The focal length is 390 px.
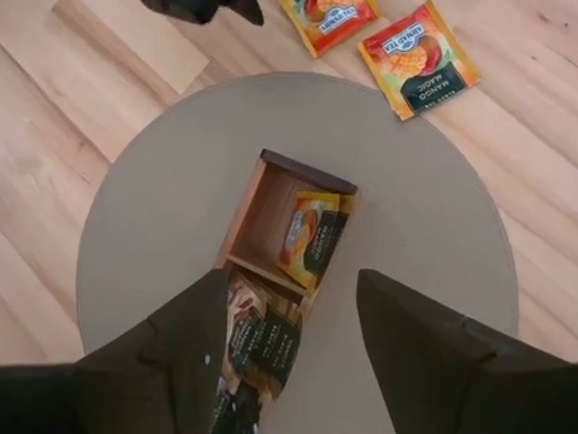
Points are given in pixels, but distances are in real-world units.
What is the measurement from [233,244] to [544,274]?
229mm

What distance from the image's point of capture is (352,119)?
0.325m

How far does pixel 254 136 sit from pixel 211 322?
10.87 inches

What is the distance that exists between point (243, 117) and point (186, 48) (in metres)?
0.088

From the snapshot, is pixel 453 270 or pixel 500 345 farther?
pixel 453 270

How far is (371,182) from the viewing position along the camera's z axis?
321mm

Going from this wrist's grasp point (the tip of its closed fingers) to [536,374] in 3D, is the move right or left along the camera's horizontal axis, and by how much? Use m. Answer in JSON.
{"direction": "right", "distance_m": 0.029}

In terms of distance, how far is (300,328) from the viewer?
259 millimetres

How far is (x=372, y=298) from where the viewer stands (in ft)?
0.316

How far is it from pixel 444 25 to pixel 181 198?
0.846ft

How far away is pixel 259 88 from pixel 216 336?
290mm

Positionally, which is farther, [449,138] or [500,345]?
[449,138]

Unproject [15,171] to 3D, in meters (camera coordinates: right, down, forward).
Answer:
(-0.284, -0.047, 0.382)

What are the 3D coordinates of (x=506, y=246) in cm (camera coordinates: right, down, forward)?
(16.1, 2.2, 30.2)

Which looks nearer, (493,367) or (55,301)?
(493,367)

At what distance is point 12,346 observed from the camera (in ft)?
1.230

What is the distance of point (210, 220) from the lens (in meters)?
0.343

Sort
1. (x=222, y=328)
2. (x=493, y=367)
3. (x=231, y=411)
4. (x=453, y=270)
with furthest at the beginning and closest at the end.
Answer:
(x=453, y=270), (x=231, y=411), (x=222, y=328), (x=493, y=367)

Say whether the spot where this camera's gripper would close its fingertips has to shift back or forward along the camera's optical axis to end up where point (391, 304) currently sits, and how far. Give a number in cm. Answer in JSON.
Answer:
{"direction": "back", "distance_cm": 2.3}

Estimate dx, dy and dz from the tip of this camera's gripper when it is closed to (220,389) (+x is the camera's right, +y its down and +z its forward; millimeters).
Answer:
(-48, 96, 147)

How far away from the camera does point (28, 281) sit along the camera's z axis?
0.374 m

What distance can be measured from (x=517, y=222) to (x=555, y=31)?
0.143 metres

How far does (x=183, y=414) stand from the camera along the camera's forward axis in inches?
2.45

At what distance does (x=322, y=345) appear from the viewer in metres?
0.322

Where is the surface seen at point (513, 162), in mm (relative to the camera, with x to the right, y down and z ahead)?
(167, -41, 304)

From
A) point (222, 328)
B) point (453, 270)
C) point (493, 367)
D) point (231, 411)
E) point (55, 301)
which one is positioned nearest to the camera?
point (493, 367)

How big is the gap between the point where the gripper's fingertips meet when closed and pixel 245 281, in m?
0.182
